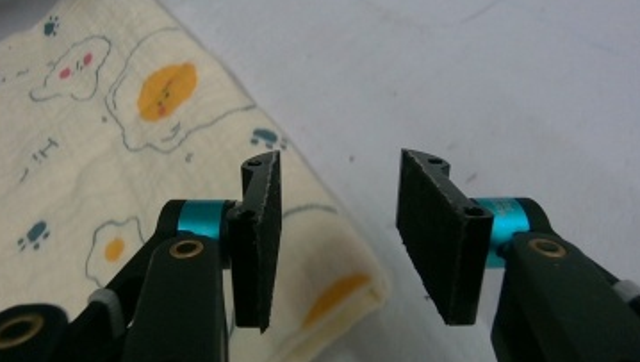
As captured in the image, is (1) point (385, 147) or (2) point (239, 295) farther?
(1) point (385, 147)

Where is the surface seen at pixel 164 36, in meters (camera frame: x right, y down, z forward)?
(-0.079, -0.074, 0.191)

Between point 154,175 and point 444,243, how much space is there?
0.129 meters

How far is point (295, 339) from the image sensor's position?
11.0 centimetres

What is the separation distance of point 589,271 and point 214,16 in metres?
0.221

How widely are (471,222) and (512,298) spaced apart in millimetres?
14

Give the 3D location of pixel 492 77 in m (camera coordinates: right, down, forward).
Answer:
(0.069, -0.041, 0.156)

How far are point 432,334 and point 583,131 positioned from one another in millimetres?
88

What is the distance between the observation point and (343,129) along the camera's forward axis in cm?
16.1

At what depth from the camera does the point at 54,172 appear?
192mm

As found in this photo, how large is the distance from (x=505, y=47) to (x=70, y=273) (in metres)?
0.205

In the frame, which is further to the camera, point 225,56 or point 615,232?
point 225,56

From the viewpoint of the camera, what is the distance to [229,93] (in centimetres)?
16.6

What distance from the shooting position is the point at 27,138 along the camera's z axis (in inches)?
8.23

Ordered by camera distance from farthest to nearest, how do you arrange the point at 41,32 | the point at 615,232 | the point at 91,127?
1. the point at 41,32
2. the point at 91,127
3. the point at 615,232

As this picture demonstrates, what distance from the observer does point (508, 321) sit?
0.069 meters

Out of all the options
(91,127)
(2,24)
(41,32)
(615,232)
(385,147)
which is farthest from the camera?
(2,24)

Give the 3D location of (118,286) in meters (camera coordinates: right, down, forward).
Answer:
(-0.034, 0.018, 0.065)

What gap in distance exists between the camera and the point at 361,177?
0.149 meters

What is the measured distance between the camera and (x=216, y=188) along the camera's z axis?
14.1 cm

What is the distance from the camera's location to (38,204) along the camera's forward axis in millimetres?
184

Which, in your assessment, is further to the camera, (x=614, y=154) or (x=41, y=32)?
(x=41, y=32)

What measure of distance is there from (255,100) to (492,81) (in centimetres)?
10.2
